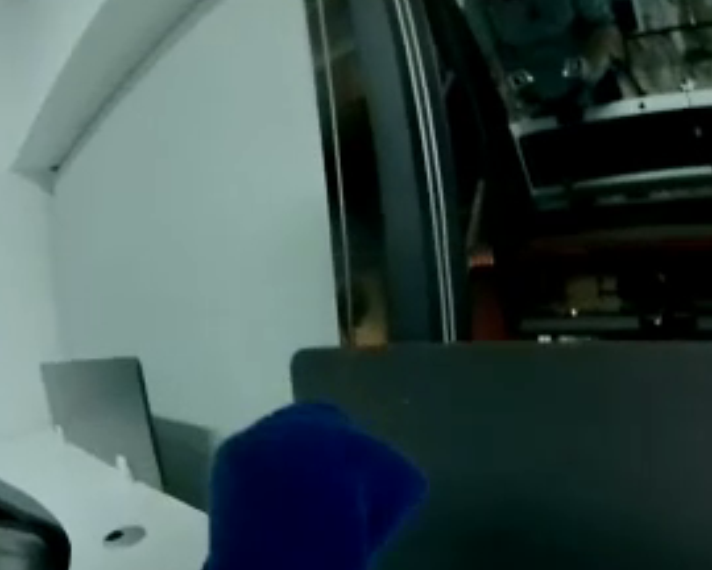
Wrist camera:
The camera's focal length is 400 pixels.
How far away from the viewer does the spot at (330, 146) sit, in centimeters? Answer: 59.6cm.
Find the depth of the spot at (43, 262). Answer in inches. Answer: 49.8in.
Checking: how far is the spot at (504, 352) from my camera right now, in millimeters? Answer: 241mm.
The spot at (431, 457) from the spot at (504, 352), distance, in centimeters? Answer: 9.3cm.
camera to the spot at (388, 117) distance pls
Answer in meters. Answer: 0.618m.
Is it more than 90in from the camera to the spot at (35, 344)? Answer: No.
